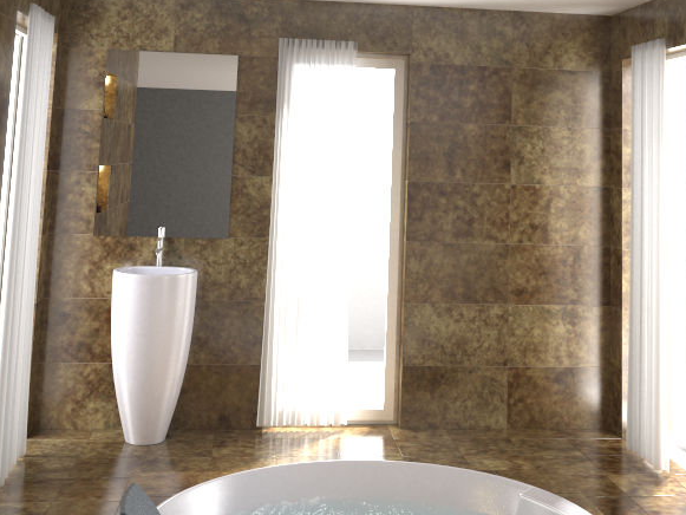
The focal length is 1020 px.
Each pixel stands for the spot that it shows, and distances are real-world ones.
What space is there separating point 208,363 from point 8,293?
1.49 m

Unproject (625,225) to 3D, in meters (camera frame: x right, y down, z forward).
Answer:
(1.68, -0.19, 6.15)

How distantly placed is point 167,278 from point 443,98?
1.93 metres

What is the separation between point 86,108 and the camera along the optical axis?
6014mm

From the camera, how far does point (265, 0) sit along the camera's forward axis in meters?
6.03

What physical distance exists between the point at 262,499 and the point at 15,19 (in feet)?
7.94

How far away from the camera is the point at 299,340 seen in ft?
20.5

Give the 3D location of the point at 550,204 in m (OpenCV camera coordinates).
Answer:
(1.27, -0.31, 6.31)

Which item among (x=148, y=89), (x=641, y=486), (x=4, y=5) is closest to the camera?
(x=4, y=5)

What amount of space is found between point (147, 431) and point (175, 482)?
1033 mm

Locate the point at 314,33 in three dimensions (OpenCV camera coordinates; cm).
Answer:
(-18, -133, 608)

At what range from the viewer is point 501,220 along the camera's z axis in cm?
629

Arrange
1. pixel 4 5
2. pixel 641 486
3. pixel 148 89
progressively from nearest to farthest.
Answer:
1. pixel 4 5
2. pixel 641 486
3. pixel 148 89

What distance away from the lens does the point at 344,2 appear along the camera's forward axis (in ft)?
19.9

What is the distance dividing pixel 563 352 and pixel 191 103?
8.80ft

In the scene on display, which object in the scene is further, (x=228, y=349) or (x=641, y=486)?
(x=228, y=349)

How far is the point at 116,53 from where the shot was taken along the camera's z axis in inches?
236

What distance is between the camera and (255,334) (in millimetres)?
6231

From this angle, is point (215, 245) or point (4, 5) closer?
point (4, 5)

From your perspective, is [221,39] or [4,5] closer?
[4,5]

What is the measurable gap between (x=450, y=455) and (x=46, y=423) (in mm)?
2257

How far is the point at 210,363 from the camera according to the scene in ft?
20.4

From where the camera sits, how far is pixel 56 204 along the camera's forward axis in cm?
606
